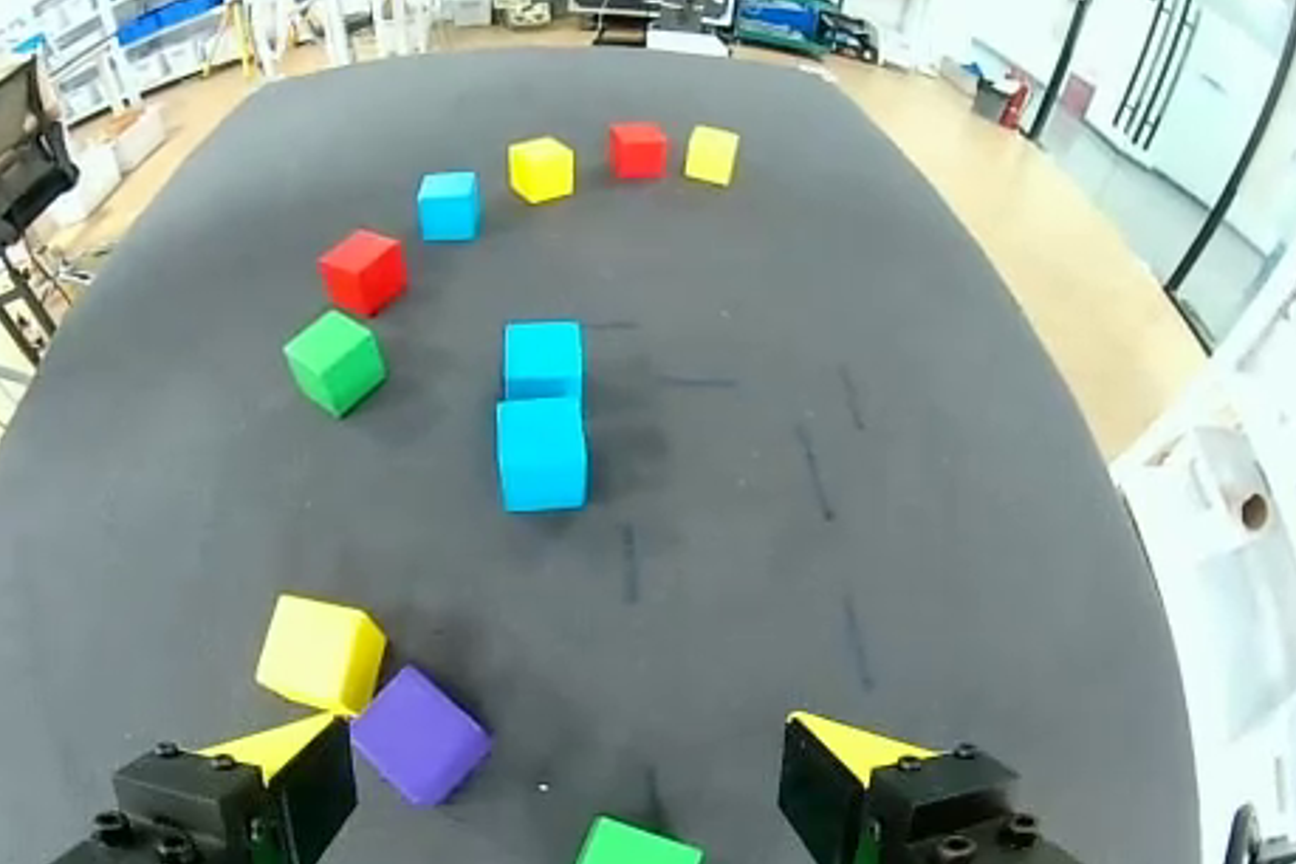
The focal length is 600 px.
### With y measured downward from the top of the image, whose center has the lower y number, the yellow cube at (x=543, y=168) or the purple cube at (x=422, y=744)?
the yellow cube

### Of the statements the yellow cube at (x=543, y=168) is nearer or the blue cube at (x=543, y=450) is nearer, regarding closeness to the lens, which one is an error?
the yellow cube is nearer

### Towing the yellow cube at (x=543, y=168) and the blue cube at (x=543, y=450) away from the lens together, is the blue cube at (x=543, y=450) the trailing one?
yes

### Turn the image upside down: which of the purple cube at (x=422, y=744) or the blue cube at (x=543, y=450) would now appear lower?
the blue cube

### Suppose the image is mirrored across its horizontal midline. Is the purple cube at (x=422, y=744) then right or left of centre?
left

